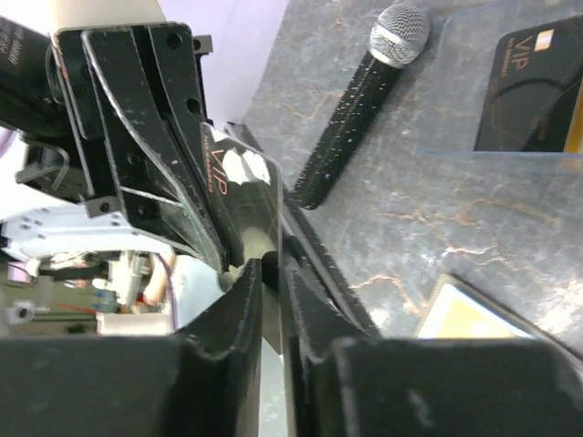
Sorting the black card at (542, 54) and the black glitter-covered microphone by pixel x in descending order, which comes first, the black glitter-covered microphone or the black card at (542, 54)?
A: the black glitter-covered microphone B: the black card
B
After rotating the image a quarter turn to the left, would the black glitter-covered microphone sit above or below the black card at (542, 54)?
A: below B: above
A
